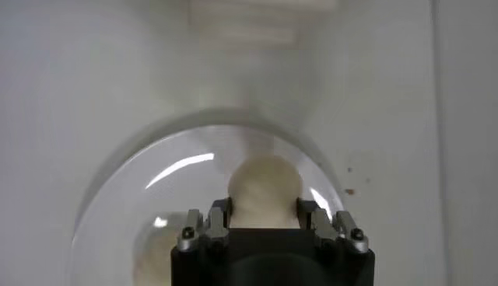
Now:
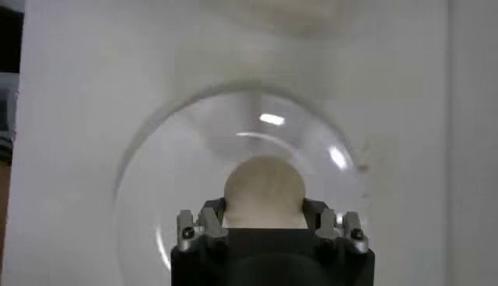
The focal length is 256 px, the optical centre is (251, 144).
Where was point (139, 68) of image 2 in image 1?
[91, 110]
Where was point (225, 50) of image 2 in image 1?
[182, 83]
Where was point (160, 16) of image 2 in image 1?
[111, 53]
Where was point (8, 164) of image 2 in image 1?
out of view
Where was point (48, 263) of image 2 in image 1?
out of view
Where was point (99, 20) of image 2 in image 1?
[44, 63]
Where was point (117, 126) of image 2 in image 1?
[71, 173]
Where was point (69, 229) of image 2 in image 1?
out of view
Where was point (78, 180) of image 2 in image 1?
[32, 234]
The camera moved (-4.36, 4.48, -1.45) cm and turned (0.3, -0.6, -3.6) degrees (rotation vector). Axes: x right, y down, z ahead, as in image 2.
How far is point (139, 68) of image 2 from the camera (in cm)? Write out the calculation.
Same point in image 1: (91, 110)
Lens distortion: small
Without the rotation = (91, 110) rotated by (-0.3, 0.6, 3.6) degrees = (97, 102)
Disparity in x = 97 - 139 = -42 px
Pixels from centre = 97 - 251 = -154 px
Depth = (focal length * move right - pixels from centre * move ahead) / disparity = (256 * (-4.36) - (-154) * (-1.45)) / (-42) = (-1116.16 - 223.3) / (-42) = -1339.46 / (-42) = 31.9 cm
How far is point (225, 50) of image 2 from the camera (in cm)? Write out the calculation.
Same point in image 1: (182, 83)
Lens distortion: small
Without the rotation = (182, 83) rotated by (-0.3, 0.6, 3.6) degrees = (189, 80)
Disparity in x = 189 - 225 = -36 px
Pixels from centre = 189 - 251 = -62 px
Depth = (focal length * move right - pixels from centre * move ahead) / disparity = (256 * (-4.36) - (-62) * (-1.45)) / (-36) = (-1116.16 - 89.9) / (-36) = -1206.06 / (-36) = 33.5 cm
